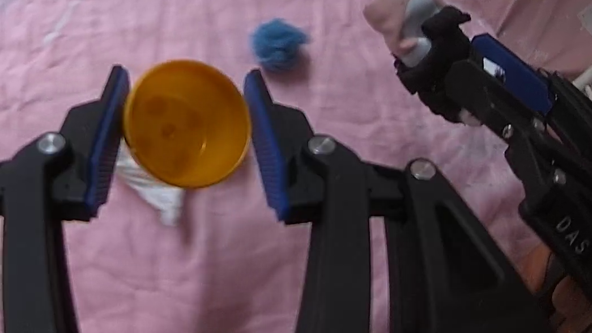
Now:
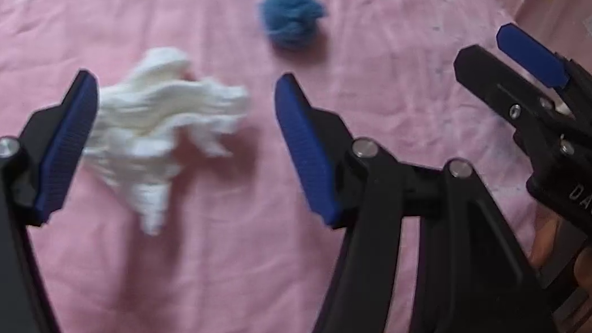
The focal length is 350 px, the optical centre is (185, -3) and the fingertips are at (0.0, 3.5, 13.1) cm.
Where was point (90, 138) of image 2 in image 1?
[118, 153]
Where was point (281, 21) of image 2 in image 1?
[268, 50]
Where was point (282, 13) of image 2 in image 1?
[269, 44]
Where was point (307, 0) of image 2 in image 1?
[290, 32]
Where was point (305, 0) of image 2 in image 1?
[288, 32]
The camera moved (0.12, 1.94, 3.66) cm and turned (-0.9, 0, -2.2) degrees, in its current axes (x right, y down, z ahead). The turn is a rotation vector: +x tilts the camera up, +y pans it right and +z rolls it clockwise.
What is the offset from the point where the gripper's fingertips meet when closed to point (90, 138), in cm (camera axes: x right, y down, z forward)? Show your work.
Match in image 1: (118, 153)
Lens distortion: significant, but it mostly cancels in the depth
Without the rotation = (118, 153) rotated by (0.9, 0, 2.2) degrees = (113, 144)
Shift in x = 113 - 90 = 23 px
Pixels from centre = 113 - 185 = -72 px
Depth = (focal length · move right - pixels from centre · move ahead) / shift = (350 · 0.12 - (-72) · 3.66) / 23 = (42 - (-263.52)) / 23 = 305.52 / 23 = 13.3 cm
Right of the camera ≈ -4.0 cm
Down from the camera ≈ 5.8 cm
Offset = (right, down, depth) - fingertips = (-4.0, 5.8, 13.3) - (0.0, 3.5, 13.1) = (-4.0, 2.3, 0.2) cm
If I closed now, would that point be between the fingertips? no
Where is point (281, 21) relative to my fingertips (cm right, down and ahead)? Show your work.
Match in image 1: (268, 50)
Lens distortion: small
Without the rotation = (268, 50) rotated by (0.9, 0, 2.2) degrees = (266, 48)
Shift in y = 48 - 21 = 27 px
Pixels from centre = 48 - (-3) = 51 px
Depth = (focal length · move down - pixels from centre · move ahead) / shift = (350 · 1.94 - 51 · 3.66) / 27 = (679 - 186.66) / 27 = 492.34 / 27 = 18.2 cm
Right of the camera = (x - centre x) · depth / focal length = (281 - 185) · 18.2 / 350 = 5.0 cm
Down from the camera = (y - centre y) · depth / focal length = (21 - (-3)) · 18.2 / 350 = 1.2 cm
Offset = (right, down, depth) - fingertips = (5.0, 1.2, 18.2) - (0.0, 3.5, 13.1) = (5.0, -2.3, 5.1) cm
If I closed now, would that point be between the fingertips? no
